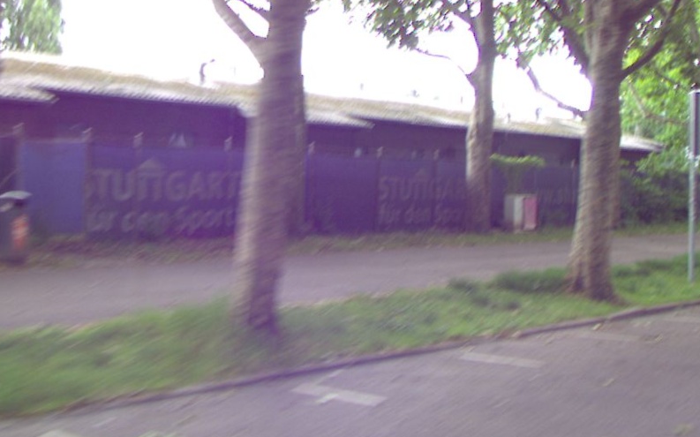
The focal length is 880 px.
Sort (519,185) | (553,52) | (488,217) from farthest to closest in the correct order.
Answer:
(553,52), (519,185), (488,217)

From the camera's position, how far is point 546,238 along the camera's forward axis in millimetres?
23711

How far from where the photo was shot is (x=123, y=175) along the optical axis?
17190 millimetres

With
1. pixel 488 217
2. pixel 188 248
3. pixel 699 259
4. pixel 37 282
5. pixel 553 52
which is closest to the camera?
pixel 37 282

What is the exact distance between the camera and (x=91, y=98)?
2207 centimetres

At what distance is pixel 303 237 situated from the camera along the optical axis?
62.1 ft

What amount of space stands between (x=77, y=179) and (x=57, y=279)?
4.64m

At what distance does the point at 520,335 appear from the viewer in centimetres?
1100

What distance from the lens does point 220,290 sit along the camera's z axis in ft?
33.7

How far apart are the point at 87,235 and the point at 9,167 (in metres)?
2.08

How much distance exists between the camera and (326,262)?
1585 centimetres

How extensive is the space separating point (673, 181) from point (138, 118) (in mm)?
22304

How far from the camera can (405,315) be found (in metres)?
11.5

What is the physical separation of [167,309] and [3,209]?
16.8 ft

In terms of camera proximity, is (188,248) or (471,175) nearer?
(188,248)

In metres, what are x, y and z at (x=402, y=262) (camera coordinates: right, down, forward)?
(0.94, 0.78, 16.50)

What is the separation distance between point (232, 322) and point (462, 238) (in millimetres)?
13665

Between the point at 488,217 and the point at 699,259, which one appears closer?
the point at 699,259

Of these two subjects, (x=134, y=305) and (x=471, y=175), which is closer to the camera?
(x=134, y=305)

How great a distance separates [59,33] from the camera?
70.6m

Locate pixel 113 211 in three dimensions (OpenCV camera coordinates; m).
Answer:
(-4.72, -0.13, 17.03)

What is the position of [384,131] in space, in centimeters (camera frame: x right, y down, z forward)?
(113, -290, 3088)

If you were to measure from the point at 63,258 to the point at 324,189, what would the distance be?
27.7 ft
